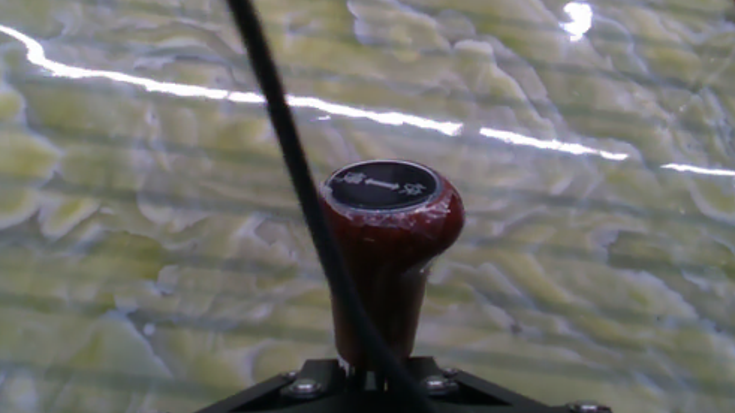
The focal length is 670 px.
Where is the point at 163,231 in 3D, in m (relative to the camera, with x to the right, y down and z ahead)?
(-0.133, 0.016, 0.449)

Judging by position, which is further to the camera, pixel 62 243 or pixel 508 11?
pixel 508 11

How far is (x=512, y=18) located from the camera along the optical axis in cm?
55.3

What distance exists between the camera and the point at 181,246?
1.461ft

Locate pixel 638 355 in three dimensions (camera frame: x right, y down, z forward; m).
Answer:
(0.175, 0.096, 0.439)

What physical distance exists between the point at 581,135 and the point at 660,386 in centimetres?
18.6

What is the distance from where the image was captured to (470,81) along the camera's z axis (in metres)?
0.522

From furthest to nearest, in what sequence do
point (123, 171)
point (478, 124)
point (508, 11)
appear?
1. point (508, 11)
2. point (478, 124)
3. point (123, 171)

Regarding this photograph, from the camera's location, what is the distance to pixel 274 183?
0.470m

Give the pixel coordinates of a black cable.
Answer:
(291,141)

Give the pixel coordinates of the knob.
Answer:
(386, 240)

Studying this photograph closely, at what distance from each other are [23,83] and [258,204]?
0.193 m

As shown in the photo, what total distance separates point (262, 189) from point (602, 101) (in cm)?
27.2

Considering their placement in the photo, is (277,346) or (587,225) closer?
(277,346)

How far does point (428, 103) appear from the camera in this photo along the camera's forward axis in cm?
51.0

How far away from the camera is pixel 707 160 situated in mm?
508

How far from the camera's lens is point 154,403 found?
0.403m

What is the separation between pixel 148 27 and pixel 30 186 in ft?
0.489

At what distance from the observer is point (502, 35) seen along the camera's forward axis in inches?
21.43
